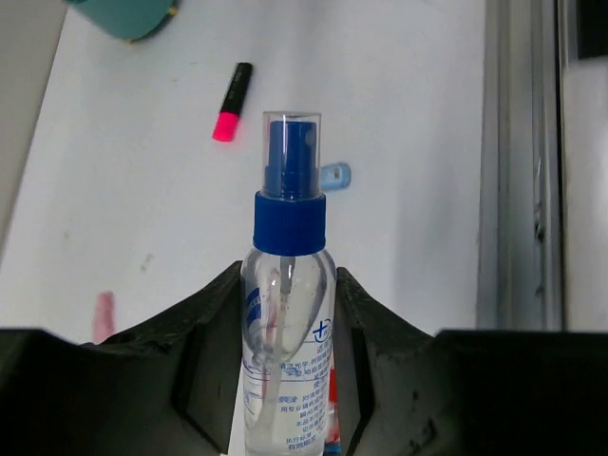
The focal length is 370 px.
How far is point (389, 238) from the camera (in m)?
0.365
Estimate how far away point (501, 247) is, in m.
0.329
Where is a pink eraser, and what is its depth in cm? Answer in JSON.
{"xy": [224, 130], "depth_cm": 45.5}
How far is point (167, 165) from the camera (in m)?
0.495
